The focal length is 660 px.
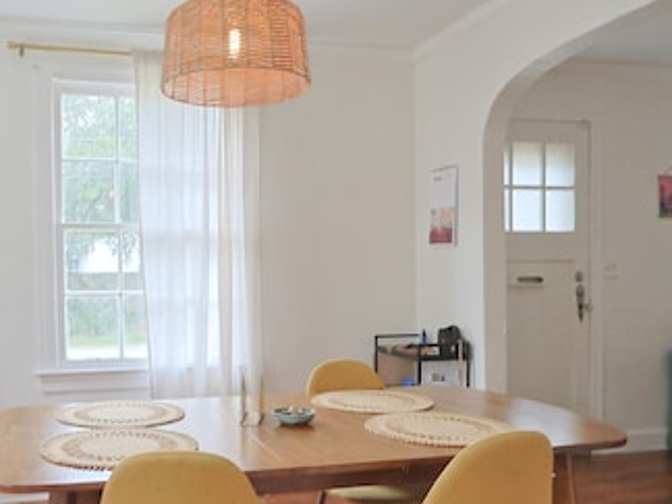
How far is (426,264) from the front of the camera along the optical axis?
13.9 feet

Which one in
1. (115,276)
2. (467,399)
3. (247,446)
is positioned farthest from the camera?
(115,276)

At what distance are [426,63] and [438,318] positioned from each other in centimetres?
156

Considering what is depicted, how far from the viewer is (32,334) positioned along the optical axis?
3364 mm

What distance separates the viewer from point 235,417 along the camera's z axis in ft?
6.87

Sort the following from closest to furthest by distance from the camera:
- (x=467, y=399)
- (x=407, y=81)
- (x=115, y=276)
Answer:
1. (x=467, y=399)
2. (x=115, y=276)
3. (x=407, y=81)

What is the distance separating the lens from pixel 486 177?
12.3 ft

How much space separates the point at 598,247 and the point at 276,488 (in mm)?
3791

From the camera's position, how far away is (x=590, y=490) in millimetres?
3956

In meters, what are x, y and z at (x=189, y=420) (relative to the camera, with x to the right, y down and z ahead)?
(-0.47, 0.54, 2.03)

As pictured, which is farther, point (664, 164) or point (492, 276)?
point (664, 164)

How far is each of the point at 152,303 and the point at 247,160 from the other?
980 millimetres

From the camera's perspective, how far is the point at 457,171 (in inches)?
155

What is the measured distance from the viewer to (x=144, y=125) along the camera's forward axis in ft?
11.6

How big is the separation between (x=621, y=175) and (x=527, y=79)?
169 cm

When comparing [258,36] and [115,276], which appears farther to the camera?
[115,276]

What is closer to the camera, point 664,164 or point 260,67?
point 260,67

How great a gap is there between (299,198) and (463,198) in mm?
924

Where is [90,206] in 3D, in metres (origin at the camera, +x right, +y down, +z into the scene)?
(-1.39, -0.26, 3.57)

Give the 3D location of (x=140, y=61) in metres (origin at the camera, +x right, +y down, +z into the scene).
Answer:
(-1.08, -1.05, 3.56)

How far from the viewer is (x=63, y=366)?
344 centimetres

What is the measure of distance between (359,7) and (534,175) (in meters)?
1.76

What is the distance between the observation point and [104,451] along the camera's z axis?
1567mm
